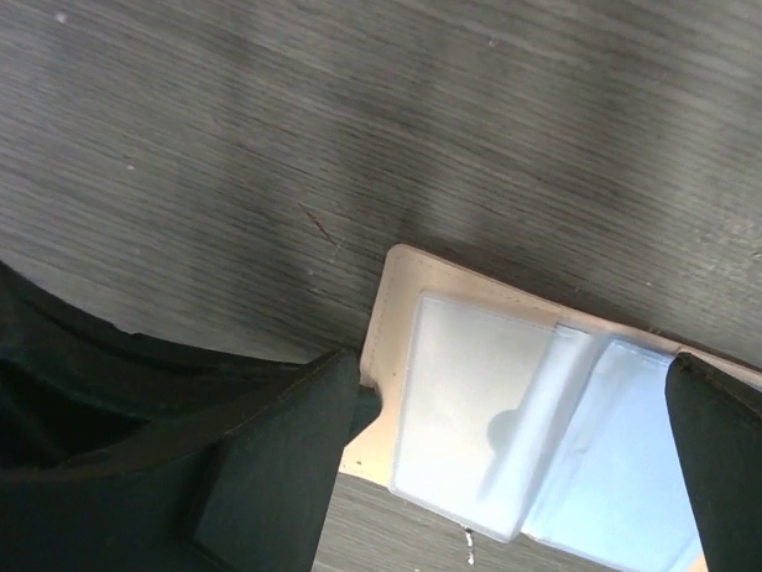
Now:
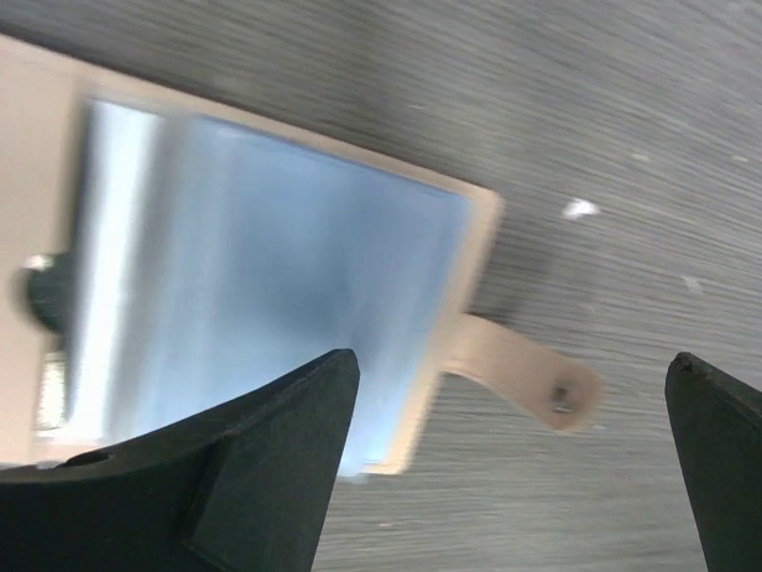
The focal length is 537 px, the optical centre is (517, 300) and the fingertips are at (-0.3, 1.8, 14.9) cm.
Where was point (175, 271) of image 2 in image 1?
[574, 435]
